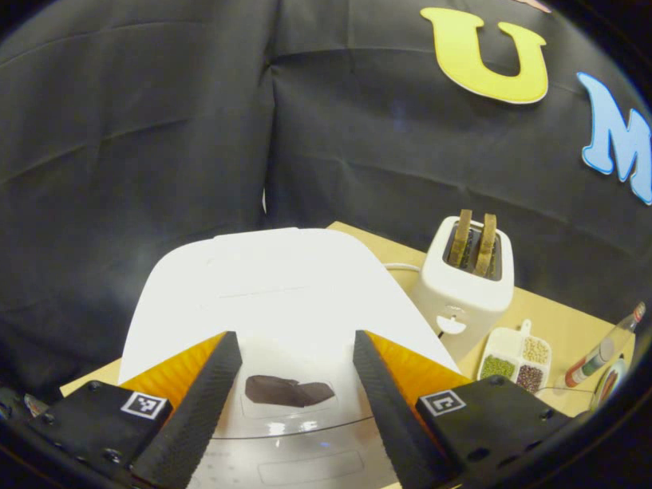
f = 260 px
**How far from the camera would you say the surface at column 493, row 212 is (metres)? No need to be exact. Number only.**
0.55

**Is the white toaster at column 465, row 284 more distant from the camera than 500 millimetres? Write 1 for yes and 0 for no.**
0

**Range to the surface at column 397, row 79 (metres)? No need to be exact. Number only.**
0.50

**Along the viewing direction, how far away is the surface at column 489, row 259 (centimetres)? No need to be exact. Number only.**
33

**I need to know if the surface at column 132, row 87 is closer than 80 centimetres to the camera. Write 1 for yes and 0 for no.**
1

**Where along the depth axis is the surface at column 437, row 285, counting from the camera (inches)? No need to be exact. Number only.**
12

